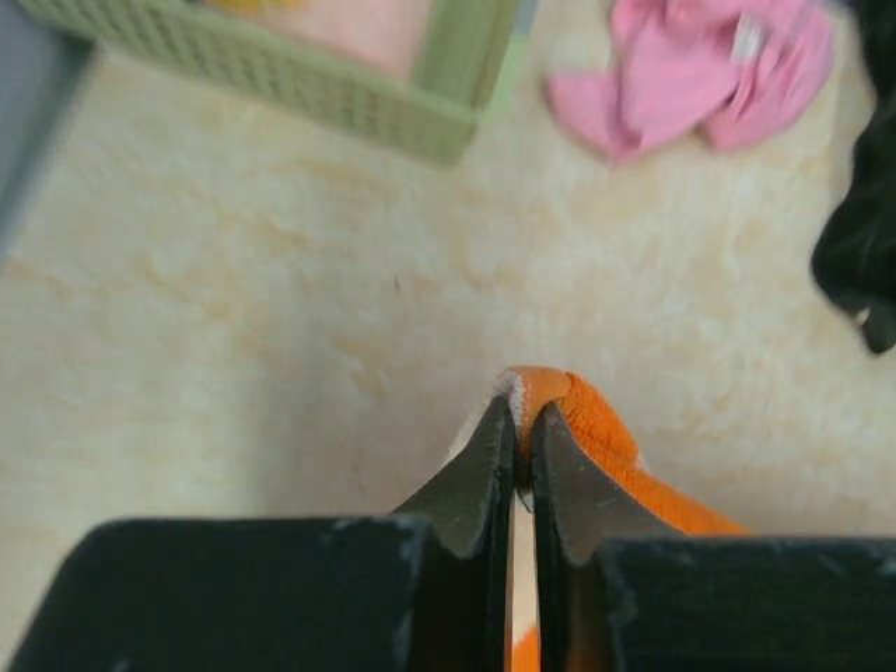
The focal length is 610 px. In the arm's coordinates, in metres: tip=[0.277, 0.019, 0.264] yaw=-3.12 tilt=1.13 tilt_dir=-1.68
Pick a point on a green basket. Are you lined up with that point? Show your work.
Green basket: at (417, 115)
Going straight down, the gripper lands at: (418, 455)
Gap right in the picture ≈ -0.016 m
Gap up in the picture ≈ 0.194 m
Picture right, in the arm's axes = (cos(yaw), sin(yaw)) = (cos(-3.12), sin(-3.12)) = (-1.000, -0.022)
Picture up, in the arm's axes = (-sin(yaw), cos(yaw)) = (0.022, -1.000)
Move = gap right × picture right + gap up × picture up = -0.016 × (-1.000, -0.022) + 0.194 × (0.022, -1.000) = (0.020, -0.194) m
New position = tip + move = (0.277, 0.019) + (0.020, -0.194) = (0.297, -0.175) m
Distance to move = √(0.020² + (-0.194)²) = 0.195 m
Lined up (within 0.02 m)? 0.195 ≥ 0.02, so no
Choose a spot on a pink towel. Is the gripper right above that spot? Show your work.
Pink towel: at (723, 69)
Going straight down, the gripper lands at: (418, 455)
Gap right in the picture ≈ 0.202 m
Gap up in the picture ≈ 0.278 m
Picture right, in the arm's axes = (cos(yaw), sin(yaw)) = (cos(-3.12), sin(-3.12)) = (-1.000, -0.022)
Picture up, in the arm's axes = (-sin(yaw), cos(yaw)) = (0.022, -1.000)
Move = gap right × picture right + gap up × picture up = 0.202 × (-1.000, -0.022) + 0.278 × (0.022, -1.000) = (-0.196, -0.282) m
New position = tip + move = (0.277, 0.019) + (-0.196, -0.282) = (0.081, -0.263) m
Distance to move = √((-0.196)² + (-0.282)²) = 0.343 m
Lined up (within 0.02 m)? 0.343 ≥ 0.02, so no
